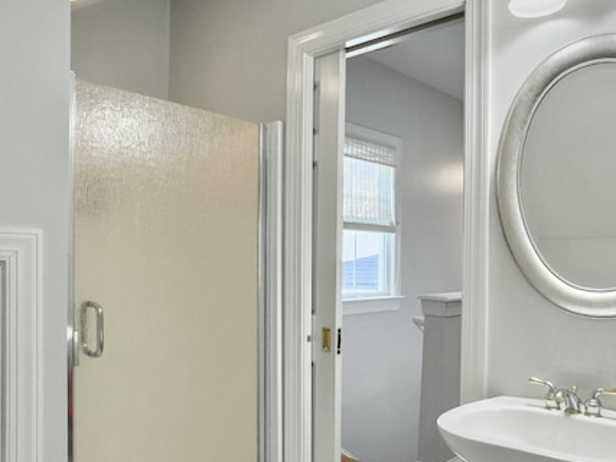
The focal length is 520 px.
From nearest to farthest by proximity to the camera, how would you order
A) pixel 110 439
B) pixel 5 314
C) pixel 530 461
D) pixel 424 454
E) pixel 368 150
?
pixel 530 461
pixel 5 314
pixel 110 439
pixel 424 454
pixel 368 150

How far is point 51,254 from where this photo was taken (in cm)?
150

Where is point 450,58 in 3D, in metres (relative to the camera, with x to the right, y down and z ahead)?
(1.03, -1.23, 3.77)

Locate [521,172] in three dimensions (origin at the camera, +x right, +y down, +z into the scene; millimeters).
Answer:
(627, -172, 1496)

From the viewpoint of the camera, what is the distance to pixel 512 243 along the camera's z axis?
4.86 ft

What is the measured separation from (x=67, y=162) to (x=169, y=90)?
141 centimetres

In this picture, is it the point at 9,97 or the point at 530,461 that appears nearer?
the point at 530,461

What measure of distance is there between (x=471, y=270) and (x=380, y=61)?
2605 millimetres

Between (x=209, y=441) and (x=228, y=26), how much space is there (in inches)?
70.3

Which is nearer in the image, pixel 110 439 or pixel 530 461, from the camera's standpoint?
pixel 530 461

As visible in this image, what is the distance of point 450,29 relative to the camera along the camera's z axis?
3.35 metres

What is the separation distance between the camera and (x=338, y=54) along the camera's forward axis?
2096 millimetres

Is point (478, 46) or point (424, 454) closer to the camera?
point (478, 46)

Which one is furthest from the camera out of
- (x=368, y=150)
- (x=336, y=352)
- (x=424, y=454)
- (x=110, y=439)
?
(x=368, y=150)

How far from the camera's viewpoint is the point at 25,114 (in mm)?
1460

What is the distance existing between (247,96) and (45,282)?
48.7 inches

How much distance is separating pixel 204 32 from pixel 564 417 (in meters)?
2.28

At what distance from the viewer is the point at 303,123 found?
213cm

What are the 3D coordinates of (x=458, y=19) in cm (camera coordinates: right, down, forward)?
(51, -71, 178)

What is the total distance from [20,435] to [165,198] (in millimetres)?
818

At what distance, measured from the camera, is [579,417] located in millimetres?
1251

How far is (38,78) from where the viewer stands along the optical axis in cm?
149

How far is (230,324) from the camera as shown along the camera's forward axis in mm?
2030
